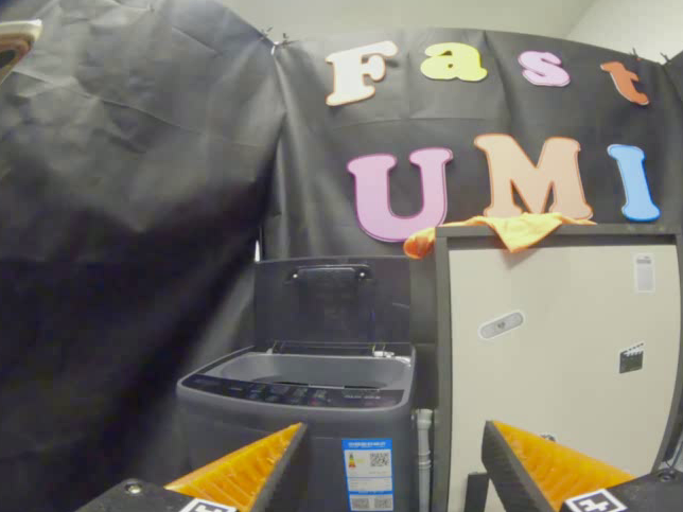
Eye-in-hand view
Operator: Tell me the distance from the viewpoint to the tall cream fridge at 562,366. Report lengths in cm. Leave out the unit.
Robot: 34.8
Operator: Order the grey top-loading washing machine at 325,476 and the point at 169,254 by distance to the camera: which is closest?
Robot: grey top-loading washing machine at 325,476
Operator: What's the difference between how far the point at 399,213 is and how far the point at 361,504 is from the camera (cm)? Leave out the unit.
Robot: 58.4
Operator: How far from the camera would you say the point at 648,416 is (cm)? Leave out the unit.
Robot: 30.0
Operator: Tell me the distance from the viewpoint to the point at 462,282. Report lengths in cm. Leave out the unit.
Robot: 39.1
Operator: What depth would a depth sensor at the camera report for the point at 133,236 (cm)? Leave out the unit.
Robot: 53.8
